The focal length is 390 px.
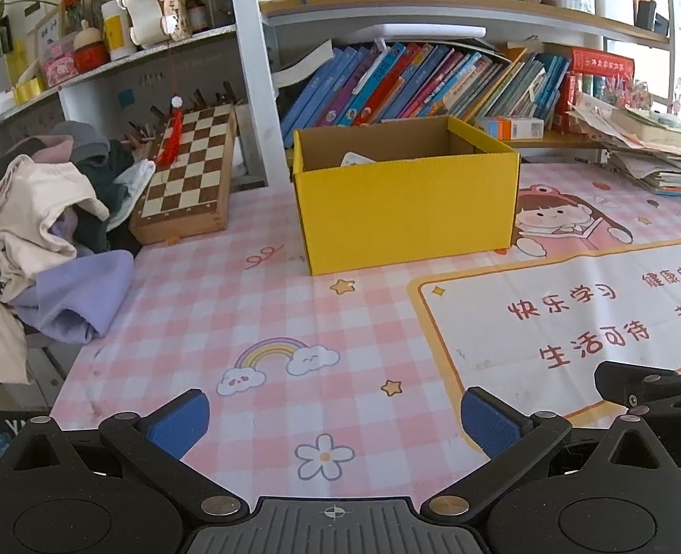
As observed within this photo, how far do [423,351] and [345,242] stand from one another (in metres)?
0.148

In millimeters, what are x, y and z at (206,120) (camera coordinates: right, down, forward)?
(-240, -283, 634)

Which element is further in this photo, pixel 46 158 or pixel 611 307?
pixel 46 158

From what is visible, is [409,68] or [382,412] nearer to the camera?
[382,412]

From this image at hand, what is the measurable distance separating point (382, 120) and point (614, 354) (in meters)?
0.599

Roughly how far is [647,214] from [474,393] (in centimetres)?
60.0

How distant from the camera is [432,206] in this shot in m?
0.393

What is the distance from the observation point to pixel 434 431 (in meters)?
0.251

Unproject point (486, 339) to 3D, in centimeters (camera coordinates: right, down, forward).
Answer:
(12.7, 5.3, 31.9)

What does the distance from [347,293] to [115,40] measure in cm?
64.7

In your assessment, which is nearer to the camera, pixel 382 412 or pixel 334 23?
pixel 382 412

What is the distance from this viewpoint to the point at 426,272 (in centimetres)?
41.1

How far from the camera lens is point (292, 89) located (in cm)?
69.4

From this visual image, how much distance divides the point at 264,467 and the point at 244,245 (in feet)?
1.060

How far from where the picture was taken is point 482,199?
393 mm

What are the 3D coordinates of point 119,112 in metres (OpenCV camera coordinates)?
(-0.560, -0.428, 0.813)

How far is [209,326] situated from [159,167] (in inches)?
13.87

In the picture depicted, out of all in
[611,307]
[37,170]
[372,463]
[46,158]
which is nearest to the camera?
[372,463]

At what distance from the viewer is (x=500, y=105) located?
2.337 feet

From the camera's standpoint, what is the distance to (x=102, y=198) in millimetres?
498

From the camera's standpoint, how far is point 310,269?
1.390 feet

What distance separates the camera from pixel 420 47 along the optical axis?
64.8 cm

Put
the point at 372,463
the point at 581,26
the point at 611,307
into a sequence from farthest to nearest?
the point at 581,26, the point at 611,307, the point at 372,463
